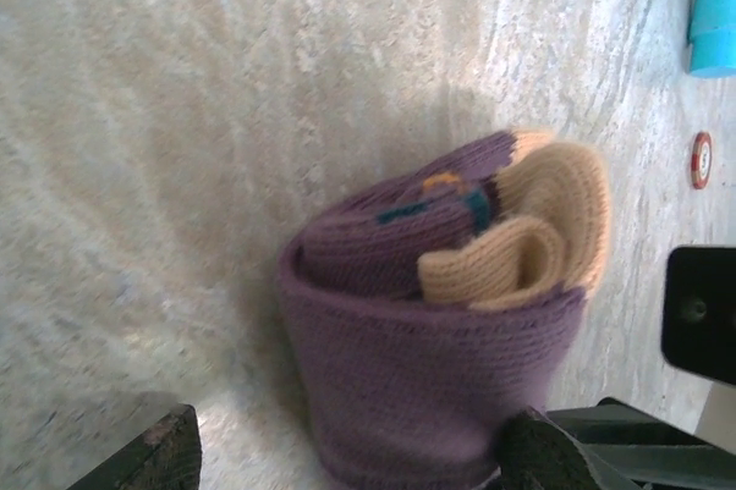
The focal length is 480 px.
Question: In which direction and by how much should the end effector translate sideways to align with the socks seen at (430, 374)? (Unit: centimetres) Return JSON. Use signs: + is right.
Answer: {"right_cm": 1.4}

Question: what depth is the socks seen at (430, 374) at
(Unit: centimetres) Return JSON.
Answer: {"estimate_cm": 8.2}

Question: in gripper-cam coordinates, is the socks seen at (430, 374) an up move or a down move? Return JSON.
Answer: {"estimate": "up"}

